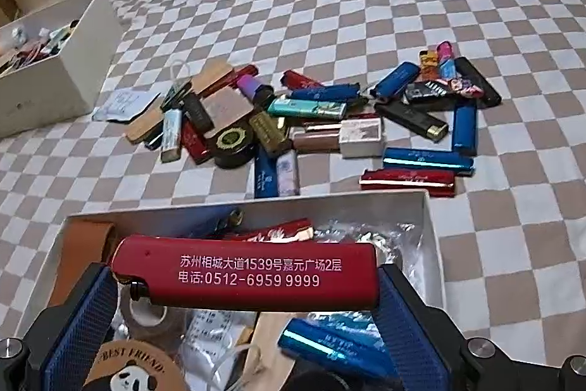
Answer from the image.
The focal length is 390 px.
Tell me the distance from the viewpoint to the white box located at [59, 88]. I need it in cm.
From the lens, the white box located at [59, 88] is about 54.1 centimetres away.

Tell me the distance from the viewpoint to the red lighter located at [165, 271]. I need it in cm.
From the lens, the red lighter located at [165, 271] is about 10.9 centimetres away.

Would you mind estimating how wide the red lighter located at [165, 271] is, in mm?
To fit around the red lighter located at [165, 271], the fingers should spread 20 millimetres.

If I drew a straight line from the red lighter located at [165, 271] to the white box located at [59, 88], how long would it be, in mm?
Measured point to point, the red lighter located at [165, 271] and the white box located at [59, 88] are 526 millimetres apart.

